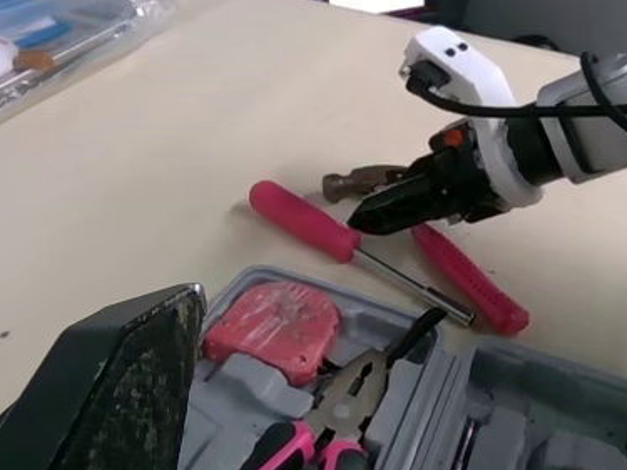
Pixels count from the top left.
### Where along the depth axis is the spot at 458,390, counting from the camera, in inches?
11.9 inches

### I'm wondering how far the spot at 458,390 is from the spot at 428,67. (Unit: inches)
7.1 inches

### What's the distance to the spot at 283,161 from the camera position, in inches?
19.7 inches

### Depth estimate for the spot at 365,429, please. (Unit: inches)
11.2 inches

